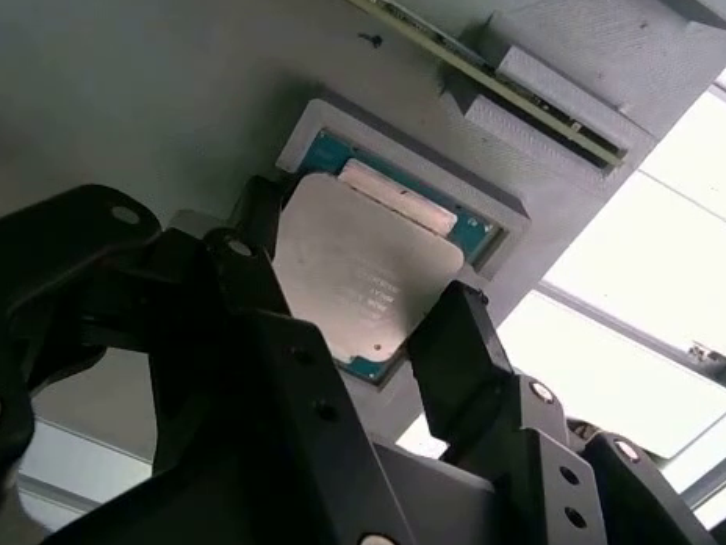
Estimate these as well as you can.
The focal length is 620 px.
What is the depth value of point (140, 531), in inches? ~2.4 in
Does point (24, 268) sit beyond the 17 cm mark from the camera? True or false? False
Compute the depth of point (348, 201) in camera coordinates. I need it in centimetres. ~13.8 cm
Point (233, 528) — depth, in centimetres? ~6.8 cm
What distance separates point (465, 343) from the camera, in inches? ~5.5 in
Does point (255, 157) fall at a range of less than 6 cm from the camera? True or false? False
